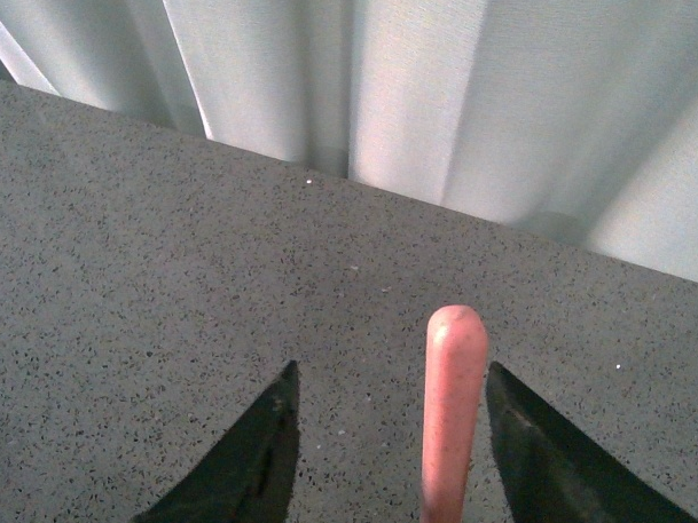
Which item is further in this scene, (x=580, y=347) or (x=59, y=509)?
(x=580, y=347)

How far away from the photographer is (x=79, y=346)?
27.8cm

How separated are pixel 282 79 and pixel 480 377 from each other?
296 mm

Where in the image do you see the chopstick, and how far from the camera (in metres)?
[452, 414], 0.065 metres

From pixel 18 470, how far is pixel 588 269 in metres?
0.368

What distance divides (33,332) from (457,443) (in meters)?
0.304

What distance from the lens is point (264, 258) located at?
31.5cm

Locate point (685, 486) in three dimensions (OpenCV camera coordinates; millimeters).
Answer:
(182, 122, 243)

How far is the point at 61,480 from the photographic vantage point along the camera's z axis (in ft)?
0.778

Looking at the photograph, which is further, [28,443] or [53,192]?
[53,192]

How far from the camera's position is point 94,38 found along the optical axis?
357 mm

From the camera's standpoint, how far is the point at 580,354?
28.2 centimetres

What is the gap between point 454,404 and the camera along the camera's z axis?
0.064m

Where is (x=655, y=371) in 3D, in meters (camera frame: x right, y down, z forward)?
(0.188, 0.068, 0.277)

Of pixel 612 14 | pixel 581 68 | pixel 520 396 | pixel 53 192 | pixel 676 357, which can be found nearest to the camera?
pixel 520 396

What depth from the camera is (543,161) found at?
30.4 centimetres

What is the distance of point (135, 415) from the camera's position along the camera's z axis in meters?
0.256

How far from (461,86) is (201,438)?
0.239m
